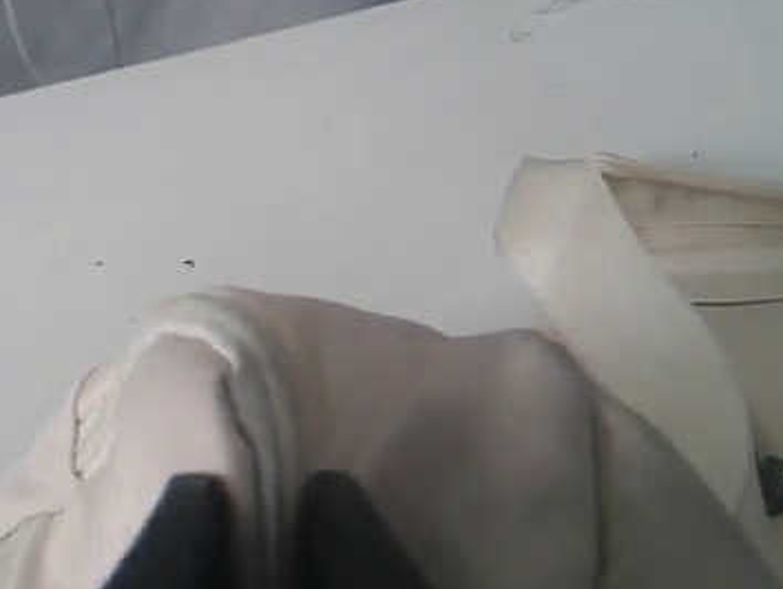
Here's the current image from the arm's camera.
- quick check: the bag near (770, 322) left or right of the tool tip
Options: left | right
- right
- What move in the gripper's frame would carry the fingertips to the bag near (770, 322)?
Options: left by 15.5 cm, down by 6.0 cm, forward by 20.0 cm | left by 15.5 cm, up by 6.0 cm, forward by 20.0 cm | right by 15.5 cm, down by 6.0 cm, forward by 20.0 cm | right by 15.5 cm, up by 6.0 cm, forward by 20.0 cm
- right by 15.5 cm, down by 6.0 cm, forward by 20.0 cm
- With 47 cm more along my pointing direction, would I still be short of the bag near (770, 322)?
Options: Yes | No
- No
